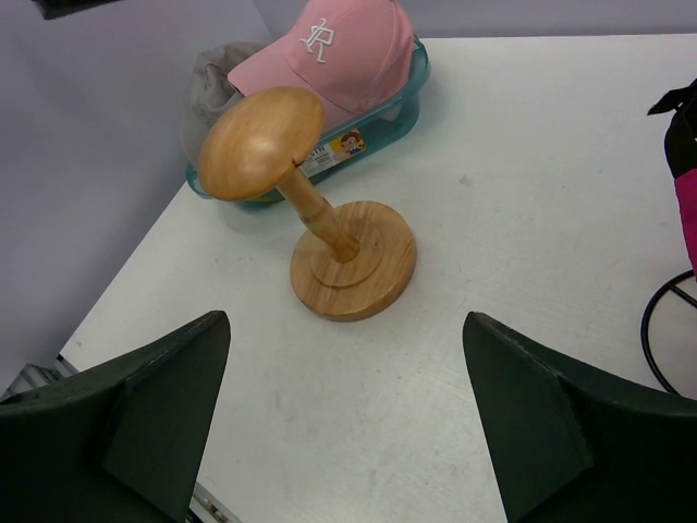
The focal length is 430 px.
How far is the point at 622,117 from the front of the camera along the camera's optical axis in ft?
1.551

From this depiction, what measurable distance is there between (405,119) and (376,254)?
196 mm

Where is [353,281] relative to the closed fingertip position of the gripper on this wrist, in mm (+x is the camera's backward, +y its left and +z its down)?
(-326, -11, 5)

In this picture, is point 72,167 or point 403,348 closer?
point 403,348

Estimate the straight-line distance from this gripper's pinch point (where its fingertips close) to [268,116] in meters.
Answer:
0.234

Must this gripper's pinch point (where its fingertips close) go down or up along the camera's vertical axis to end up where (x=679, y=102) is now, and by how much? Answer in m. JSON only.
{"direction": "up", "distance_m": 0.109}

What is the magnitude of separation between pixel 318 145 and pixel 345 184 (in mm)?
77

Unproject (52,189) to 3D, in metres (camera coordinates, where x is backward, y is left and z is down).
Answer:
(-0.635, 0.439, -0.106)

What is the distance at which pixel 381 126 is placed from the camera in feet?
1.802

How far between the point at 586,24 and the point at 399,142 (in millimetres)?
280

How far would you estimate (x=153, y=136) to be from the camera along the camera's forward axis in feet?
2.407

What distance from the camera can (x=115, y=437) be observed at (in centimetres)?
7.8

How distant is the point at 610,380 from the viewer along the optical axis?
0.273 ft

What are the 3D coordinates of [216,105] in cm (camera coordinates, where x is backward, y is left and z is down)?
(-52.0, 15.9, -18.9)

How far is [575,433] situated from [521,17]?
0.658 meters

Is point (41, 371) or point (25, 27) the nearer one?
point (25, 27)

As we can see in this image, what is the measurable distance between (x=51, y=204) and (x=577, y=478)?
754 mm

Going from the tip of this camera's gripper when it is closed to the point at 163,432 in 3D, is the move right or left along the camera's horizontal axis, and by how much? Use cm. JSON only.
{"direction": "left", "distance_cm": 3.9}

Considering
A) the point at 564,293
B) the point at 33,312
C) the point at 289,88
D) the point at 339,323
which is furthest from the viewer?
the point at 33,312

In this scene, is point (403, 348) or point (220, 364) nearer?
point (220, 364)

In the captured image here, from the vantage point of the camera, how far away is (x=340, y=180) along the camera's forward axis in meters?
0.602

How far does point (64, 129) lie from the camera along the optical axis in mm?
627

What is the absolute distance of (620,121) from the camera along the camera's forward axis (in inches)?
18.53

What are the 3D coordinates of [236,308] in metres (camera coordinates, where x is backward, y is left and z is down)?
(-0.560, 0.143, 0.064)

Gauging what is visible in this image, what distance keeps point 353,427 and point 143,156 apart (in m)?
0.582

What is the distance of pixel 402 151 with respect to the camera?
582 mm

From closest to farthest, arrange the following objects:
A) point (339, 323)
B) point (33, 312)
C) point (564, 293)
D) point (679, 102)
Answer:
point (679, 102) → point (564, 293) → point (339, 323) → point (33, 312)
